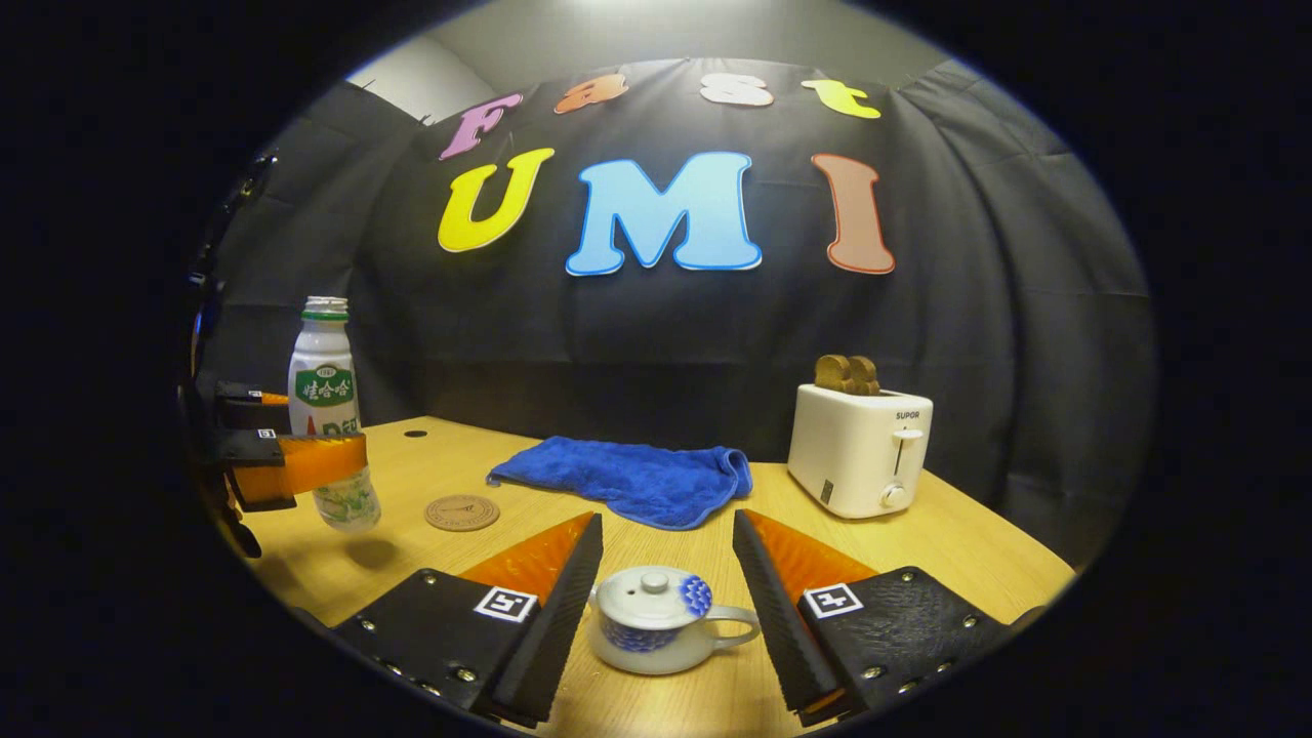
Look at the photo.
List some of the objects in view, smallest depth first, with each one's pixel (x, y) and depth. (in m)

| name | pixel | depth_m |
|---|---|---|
| white toaster | [859, 456] | 0.301 |
| round brown coaster | [453, 513] | 0.302 |
| blue towel | [663, 489] | 0.401 |
| blue letter M | [707, 191] | 0.539 |
| yellow letter U | [457, 232] | 0.605 |

